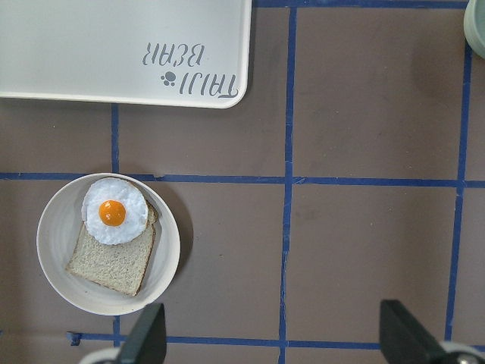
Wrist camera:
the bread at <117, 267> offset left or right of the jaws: 19.2 cm to the left
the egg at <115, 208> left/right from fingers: 18.5 cm to the left
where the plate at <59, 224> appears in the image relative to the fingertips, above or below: above
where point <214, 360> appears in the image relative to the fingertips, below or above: below
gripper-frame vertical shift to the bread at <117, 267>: 9.9 cm down
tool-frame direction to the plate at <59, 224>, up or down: down
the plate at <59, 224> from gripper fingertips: 43.5 cm
